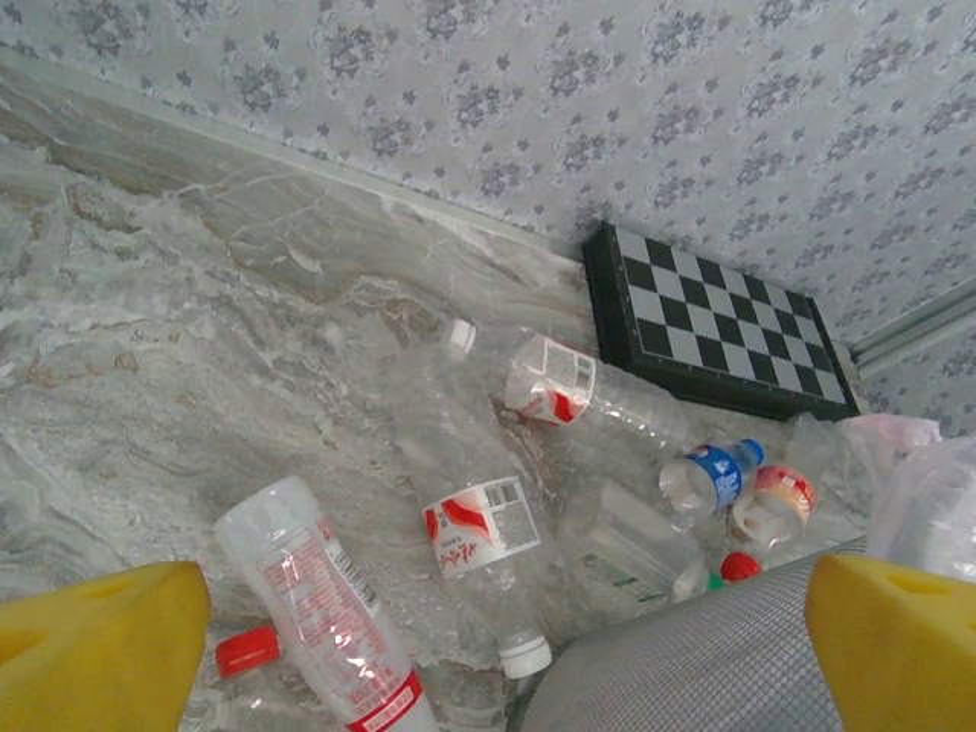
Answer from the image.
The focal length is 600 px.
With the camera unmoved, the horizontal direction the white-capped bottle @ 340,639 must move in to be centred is right.
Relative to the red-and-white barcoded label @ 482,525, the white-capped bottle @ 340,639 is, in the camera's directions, 74 millimeters to the left, 44 millimeters down and 64 millimeters back.
